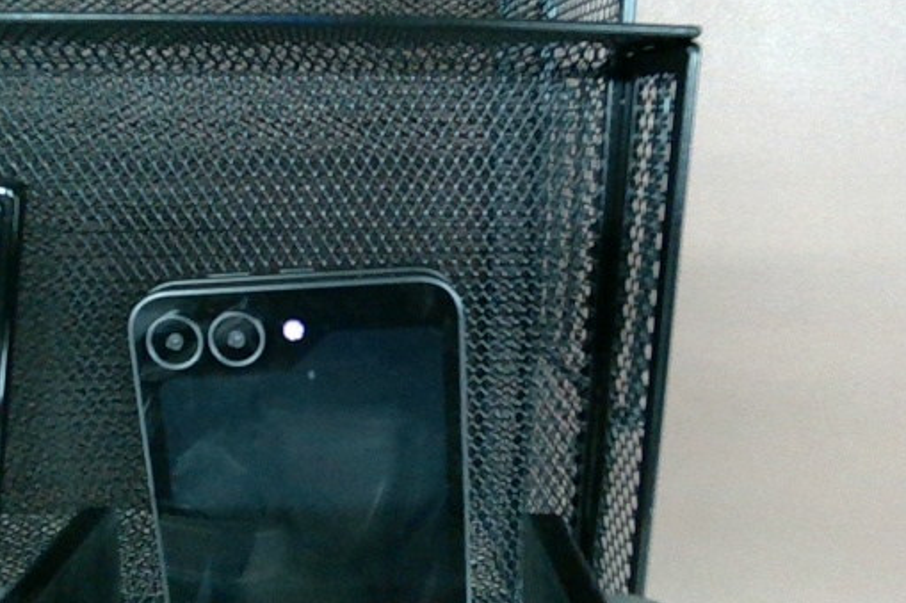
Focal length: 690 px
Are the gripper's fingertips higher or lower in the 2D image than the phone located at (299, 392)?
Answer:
Lower
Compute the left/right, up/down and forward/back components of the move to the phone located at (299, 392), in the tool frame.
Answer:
Left 10 millimeters, up 21 millimeters, forward 42 millimeters
